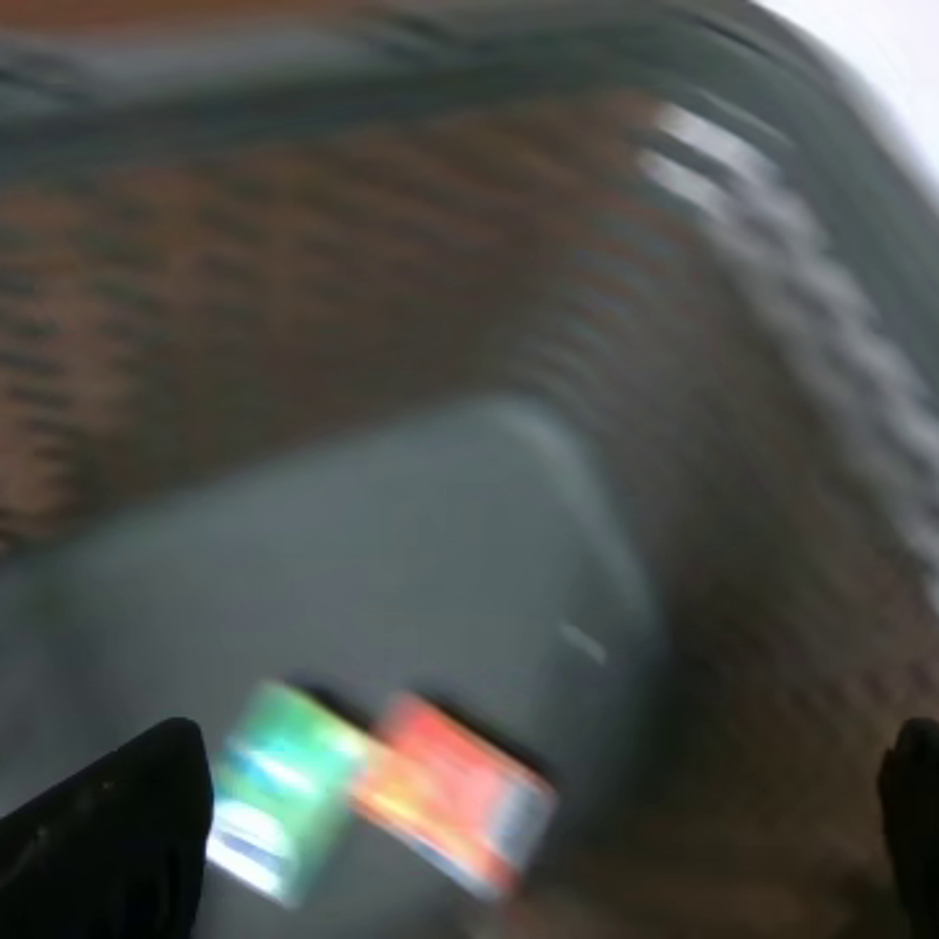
Question: does the gripper need to shift right to line up with the green packet at column 293, row 755
(yes/no)
Answer: no

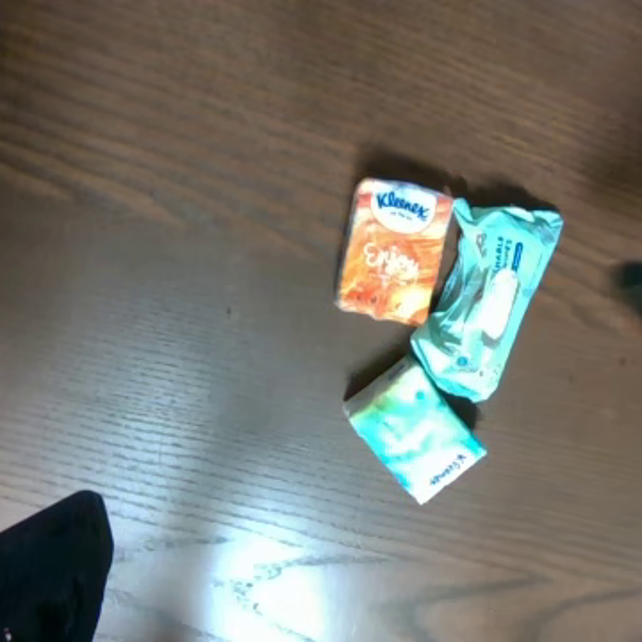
Question: does the gripper need to shift right to line up with the teal packet at column 462, row 339
(yes/no)
Answer: yes

